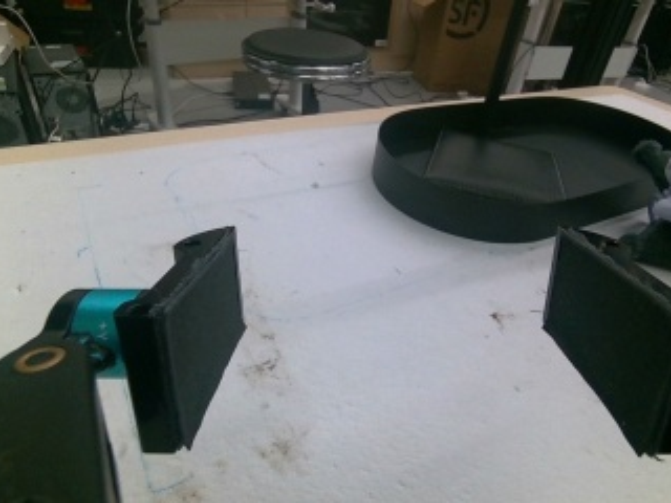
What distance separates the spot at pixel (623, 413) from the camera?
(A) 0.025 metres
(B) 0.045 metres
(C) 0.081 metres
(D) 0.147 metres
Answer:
C
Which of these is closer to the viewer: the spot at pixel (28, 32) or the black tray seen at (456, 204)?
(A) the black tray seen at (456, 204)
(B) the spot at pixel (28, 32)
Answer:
A
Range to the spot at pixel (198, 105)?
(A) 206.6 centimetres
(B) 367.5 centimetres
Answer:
A
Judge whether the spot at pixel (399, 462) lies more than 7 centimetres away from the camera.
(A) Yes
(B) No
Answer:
A
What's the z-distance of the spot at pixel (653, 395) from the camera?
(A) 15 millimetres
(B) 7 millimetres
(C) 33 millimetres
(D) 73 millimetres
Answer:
D
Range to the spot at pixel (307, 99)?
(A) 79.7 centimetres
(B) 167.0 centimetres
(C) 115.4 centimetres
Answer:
C
